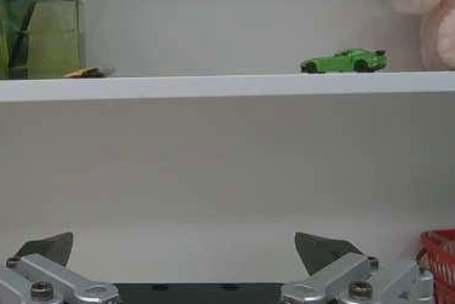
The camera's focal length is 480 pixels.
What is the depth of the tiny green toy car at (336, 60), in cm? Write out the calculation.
True span ≈ 8.2 cm
Edge pixels: (301, 62), (387, 59)
Apparent span = √((387 - 301)² + (62 - 59)²) = 86 px
Distance = focal length · true span / apparent span = 480 · 8.2 / 86 = 45.8 cm
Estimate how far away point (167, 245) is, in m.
0.681
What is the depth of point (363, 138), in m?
0.686
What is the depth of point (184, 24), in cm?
65.0
